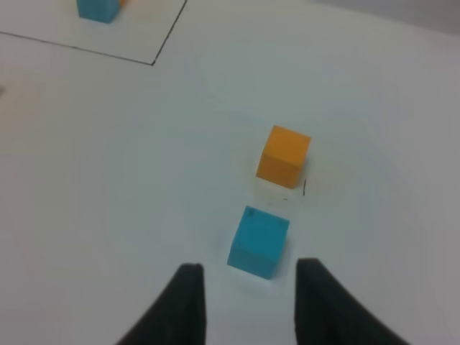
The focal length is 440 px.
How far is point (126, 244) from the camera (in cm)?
38.4
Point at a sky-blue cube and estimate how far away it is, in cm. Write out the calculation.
Location: (259, 241)
Edge pixels: (249, 272), (269, 214)
Apparent size = √((269 − 249)² + (272 − 214)²) = 61 px
True size ≈ 5.3 cm
Distance from the camera = focal length × true size / apparent size = 440 × 5.3 / 61 = 38.2 cm
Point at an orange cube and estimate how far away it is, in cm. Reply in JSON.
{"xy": [283, 157], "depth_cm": 41.8}
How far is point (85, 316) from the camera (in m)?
0.34
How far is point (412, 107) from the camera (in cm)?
54.7
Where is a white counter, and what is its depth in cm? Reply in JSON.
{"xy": [108, 180], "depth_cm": 42.2}
